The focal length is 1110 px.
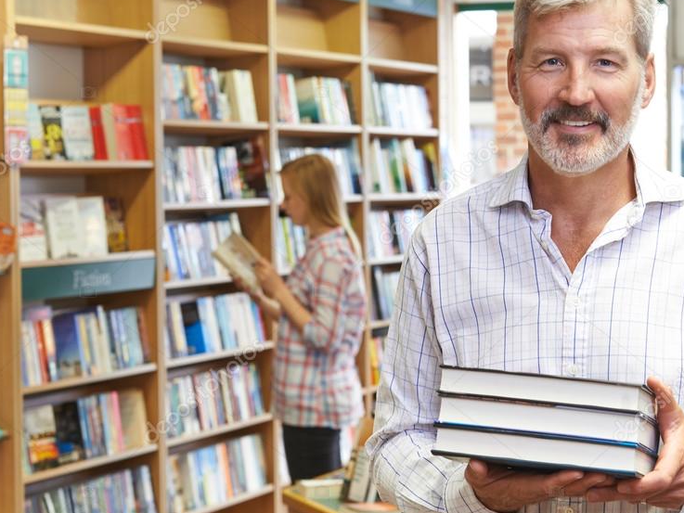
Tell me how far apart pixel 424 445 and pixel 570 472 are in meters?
0.30

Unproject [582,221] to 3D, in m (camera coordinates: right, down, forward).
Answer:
(0.32, -0.05, 1.47)

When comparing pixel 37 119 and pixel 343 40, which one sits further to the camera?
pixel 343 40

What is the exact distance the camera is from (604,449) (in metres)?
1.23

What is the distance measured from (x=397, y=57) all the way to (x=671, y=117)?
5.73 ft

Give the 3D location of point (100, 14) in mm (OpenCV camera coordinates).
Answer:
(-1020, -1025, 4734)

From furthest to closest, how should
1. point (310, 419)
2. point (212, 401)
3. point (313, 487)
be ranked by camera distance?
point (212, 401) → point (310, 419) → point (313, 487)

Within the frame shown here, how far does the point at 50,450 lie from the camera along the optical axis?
4283 mm

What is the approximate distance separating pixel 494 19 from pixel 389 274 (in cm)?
227

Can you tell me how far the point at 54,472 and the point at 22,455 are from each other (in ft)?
1.38

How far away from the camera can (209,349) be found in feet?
16.8

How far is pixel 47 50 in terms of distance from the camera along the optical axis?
181 inches

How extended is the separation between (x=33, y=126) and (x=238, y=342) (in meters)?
1.56

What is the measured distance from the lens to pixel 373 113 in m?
6.22

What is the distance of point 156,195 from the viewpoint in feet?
15.4

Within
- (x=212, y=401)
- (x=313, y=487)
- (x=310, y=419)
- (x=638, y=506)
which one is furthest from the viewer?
(x=212, y=401)

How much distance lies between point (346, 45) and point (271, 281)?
7.11 feet

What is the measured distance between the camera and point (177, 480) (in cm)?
503

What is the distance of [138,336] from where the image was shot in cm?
472

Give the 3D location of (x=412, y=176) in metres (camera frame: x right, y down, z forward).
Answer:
(0.42, -0.47, 6.57)

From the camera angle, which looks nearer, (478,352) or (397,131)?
(478,352)

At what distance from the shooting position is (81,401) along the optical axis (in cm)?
444

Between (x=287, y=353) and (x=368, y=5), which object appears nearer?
(x=287, y=353)
